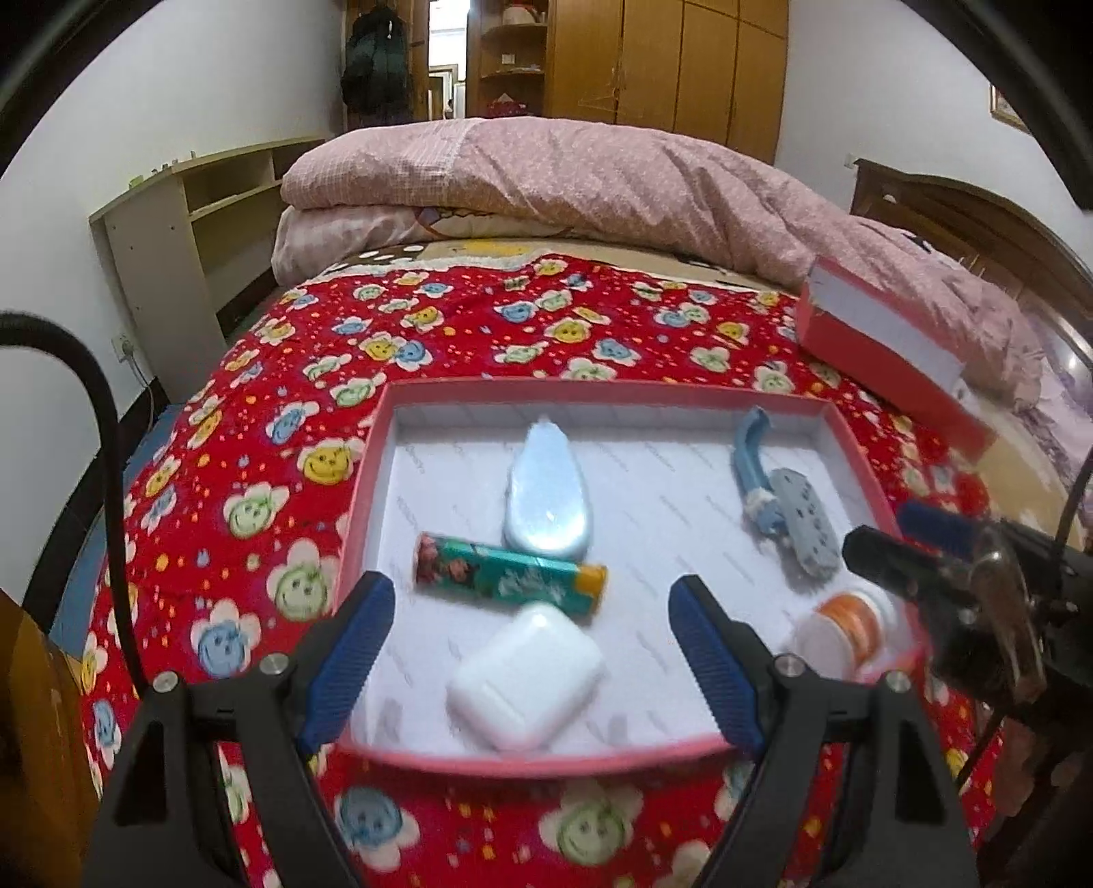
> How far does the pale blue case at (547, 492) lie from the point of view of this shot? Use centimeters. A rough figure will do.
The pale blue case at (547, 492) sits about 19 cm away.
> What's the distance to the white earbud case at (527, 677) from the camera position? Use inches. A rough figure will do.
5 in.
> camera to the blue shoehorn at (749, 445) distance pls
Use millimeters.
Maybe 220 mm.
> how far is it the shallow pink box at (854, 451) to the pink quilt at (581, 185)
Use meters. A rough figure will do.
Around 0.56 m.
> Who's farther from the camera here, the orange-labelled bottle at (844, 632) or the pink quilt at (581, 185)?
I'd go with the pink quilt.
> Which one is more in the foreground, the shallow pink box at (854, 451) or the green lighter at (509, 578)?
The green lighter, it seems.
